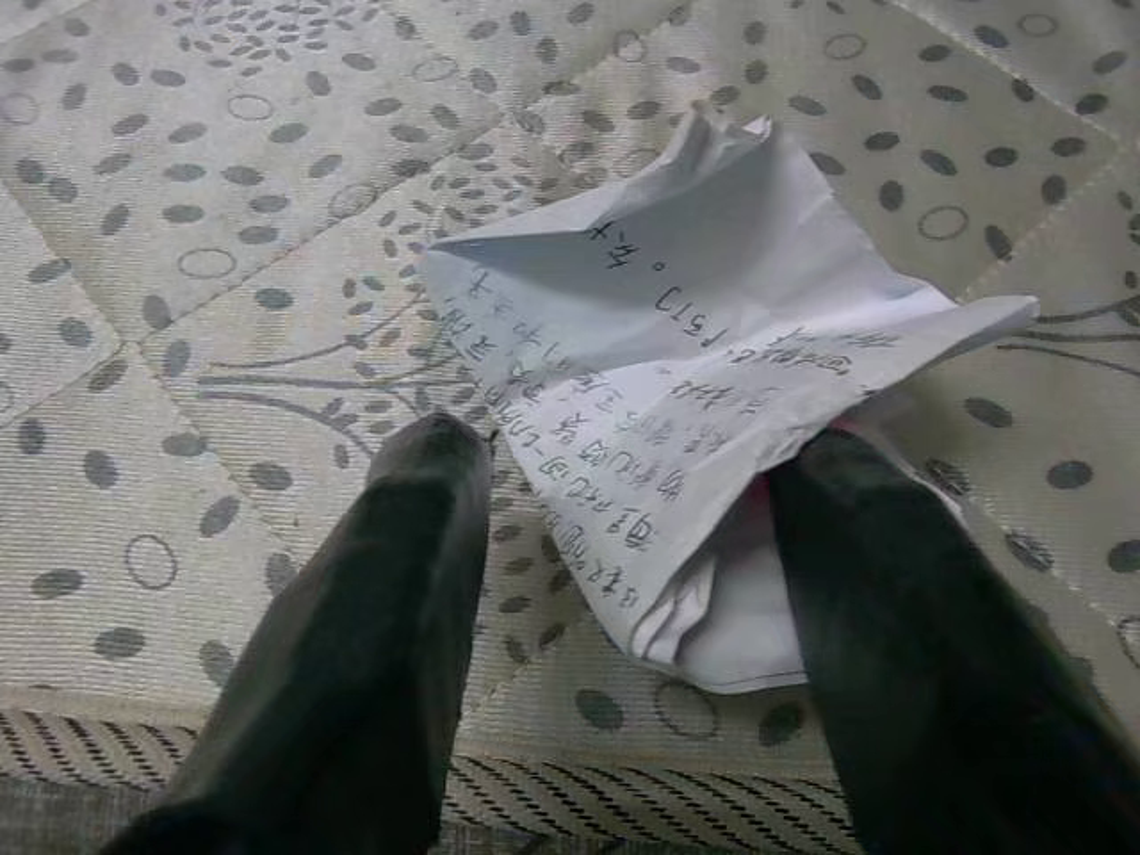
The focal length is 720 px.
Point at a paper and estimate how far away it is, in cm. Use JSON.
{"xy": [663, 328], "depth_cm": 13.0}
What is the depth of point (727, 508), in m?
0.088
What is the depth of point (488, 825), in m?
0.099
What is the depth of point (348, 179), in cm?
14.9
